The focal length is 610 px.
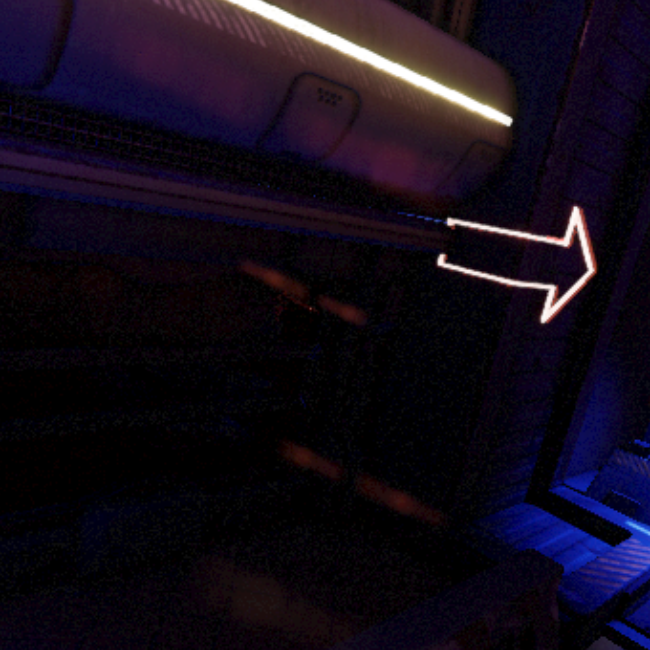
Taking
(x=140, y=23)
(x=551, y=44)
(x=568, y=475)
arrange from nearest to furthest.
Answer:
(x=140, y=23)
(x=551, y=44)
(x=568, y=475)

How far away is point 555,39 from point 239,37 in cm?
302

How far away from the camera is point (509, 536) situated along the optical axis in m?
6.49

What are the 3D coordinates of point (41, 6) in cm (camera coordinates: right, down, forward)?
(-126, -140, 286)

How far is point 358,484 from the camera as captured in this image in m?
6.46

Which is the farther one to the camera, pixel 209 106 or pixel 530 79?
pixel 530 79

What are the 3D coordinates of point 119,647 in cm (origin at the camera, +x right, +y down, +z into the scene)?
(-146, 230, 417)

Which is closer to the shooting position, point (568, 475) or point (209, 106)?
point (209, 106)

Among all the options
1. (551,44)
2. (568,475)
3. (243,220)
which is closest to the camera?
(243,220)

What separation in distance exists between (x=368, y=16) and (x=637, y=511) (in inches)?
254

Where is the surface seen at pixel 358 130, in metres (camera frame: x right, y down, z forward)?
(0.24, -1.32, 4.35)

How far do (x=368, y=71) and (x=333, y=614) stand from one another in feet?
13.7

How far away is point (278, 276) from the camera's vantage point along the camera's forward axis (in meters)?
5.60

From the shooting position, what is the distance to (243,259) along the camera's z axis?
207 inches

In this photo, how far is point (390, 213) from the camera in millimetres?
5329

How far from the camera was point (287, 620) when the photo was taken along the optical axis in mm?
4780

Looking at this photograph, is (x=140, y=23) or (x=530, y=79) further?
(x=530, y=79)

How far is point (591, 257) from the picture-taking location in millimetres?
6763

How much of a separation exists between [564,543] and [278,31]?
5808mm

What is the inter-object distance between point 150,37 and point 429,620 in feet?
12.1

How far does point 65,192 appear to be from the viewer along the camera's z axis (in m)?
3.43

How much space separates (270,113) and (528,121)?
2581mm

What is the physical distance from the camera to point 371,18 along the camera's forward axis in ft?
13.7
